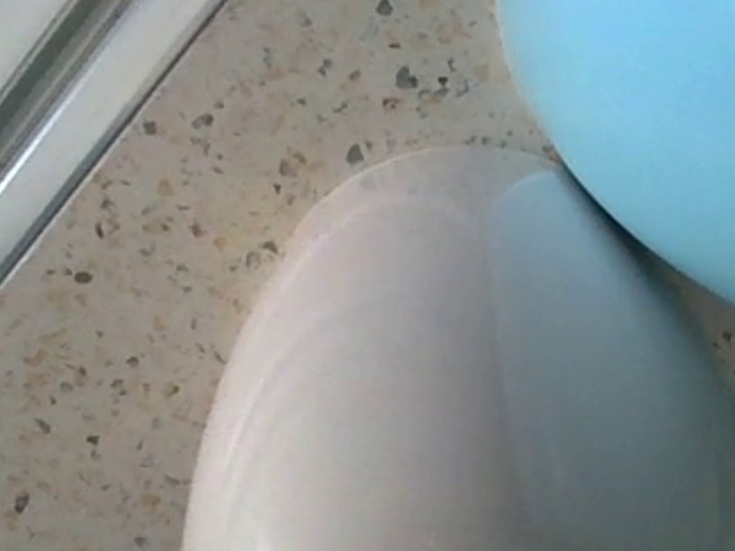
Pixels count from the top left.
The 3D distance between the point at (247, 57) and the point at (528, 364) comes to 9 centimeters.
Checking the point at (528, 364) against the point at (446, 19), the one with less depth is the point at (528, 364).
The point at (247, 57) lies at roughly 16 centimeters from the camera.
Measured point to point, the point at (433, 287) and the point at (193, 380) are 9 centimeters apart.
Seen from the camera, the point at (433, 287) lies at a depth of 10 centimeters.
The distance of the point at (102, 500) from the point at (340, 531) is about 13 centimeters.
The point at (193, 380) has a depth from the camera of 18 centimeters.
Comparing the point at (102, 500) with the point at (340, 531), the object at greater depth is the point at (102, 500).
